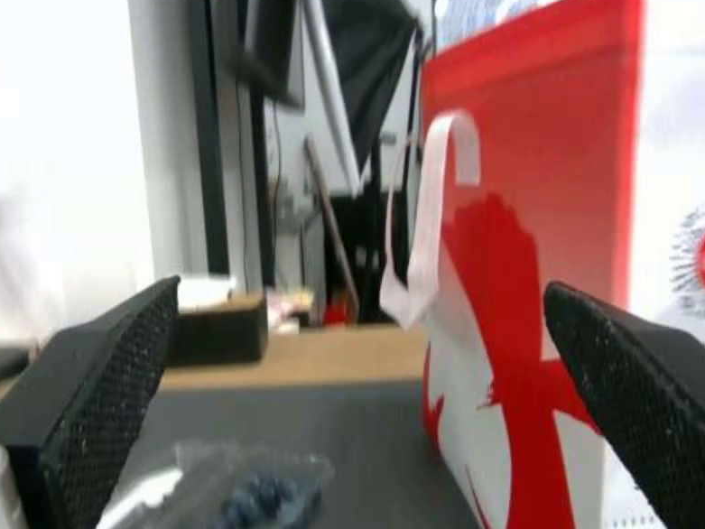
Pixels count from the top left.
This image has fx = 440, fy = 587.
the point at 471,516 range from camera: 39.2 cm
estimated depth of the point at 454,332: 34.0 cm
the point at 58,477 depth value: 6.5 cm
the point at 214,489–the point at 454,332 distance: 27.2 cm
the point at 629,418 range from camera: 9.3 cm
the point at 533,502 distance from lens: 27.0 cm
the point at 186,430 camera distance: 54.7 cm
